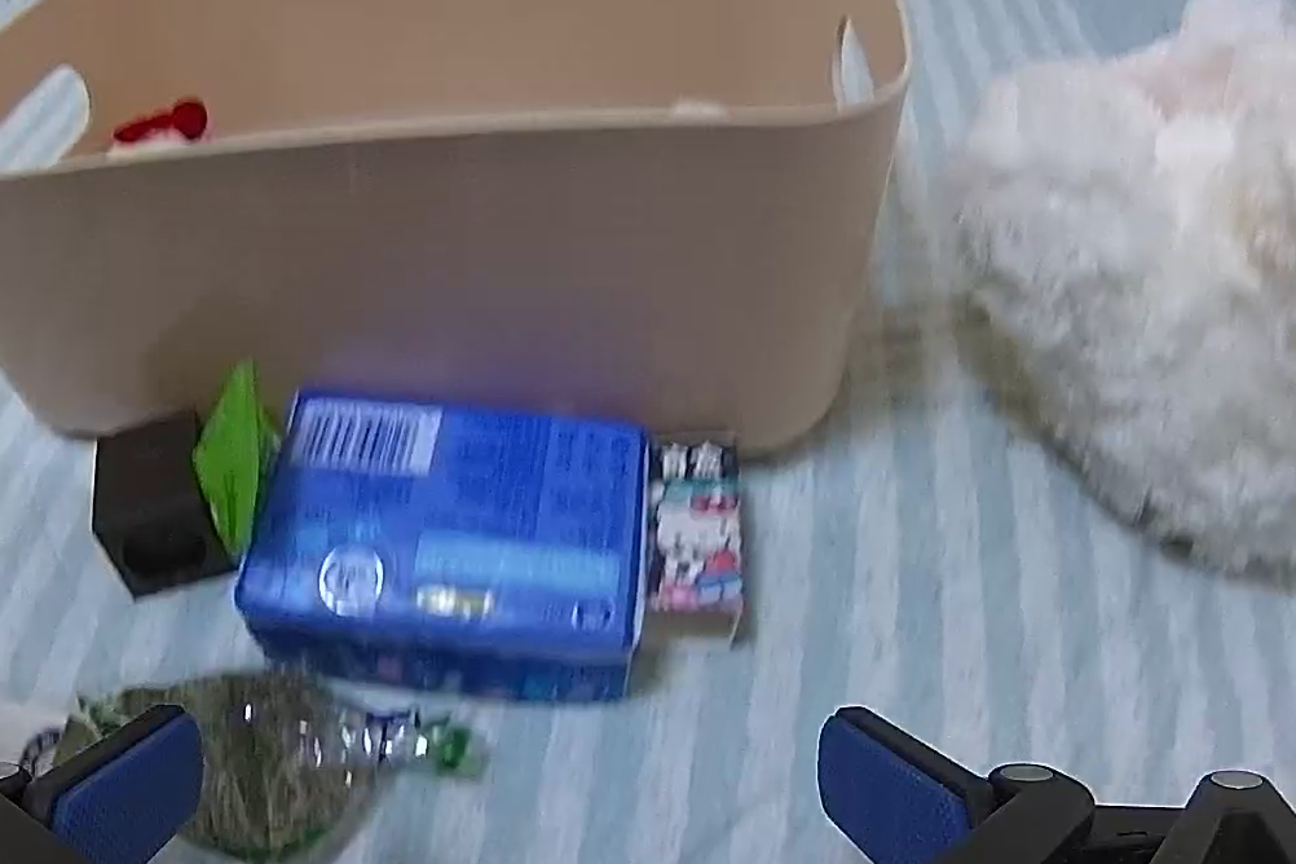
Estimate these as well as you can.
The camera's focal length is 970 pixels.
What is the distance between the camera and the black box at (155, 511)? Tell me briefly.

Roughly 248 millimeters.

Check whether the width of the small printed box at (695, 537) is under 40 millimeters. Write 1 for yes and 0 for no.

1

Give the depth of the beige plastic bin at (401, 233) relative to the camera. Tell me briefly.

Approximately 211 millimeters.

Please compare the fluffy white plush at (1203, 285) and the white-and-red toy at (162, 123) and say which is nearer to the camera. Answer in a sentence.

That would be the fluffy white plush.

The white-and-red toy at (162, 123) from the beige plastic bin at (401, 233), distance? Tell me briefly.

Around 203 millimeters.

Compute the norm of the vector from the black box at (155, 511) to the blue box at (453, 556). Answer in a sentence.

It comes to 86 millimeters.

